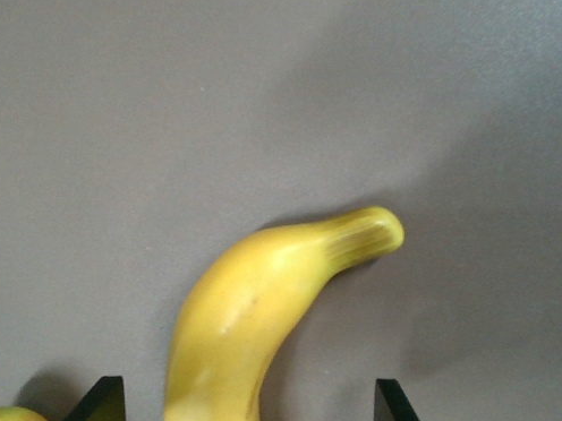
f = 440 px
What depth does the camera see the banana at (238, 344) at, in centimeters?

14.4

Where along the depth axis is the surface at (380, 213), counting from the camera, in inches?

5.7

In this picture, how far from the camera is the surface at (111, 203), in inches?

7.4

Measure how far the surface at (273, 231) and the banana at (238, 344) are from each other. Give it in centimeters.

4.0

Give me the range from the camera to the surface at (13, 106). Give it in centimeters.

19.6

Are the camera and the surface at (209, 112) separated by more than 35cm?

nope

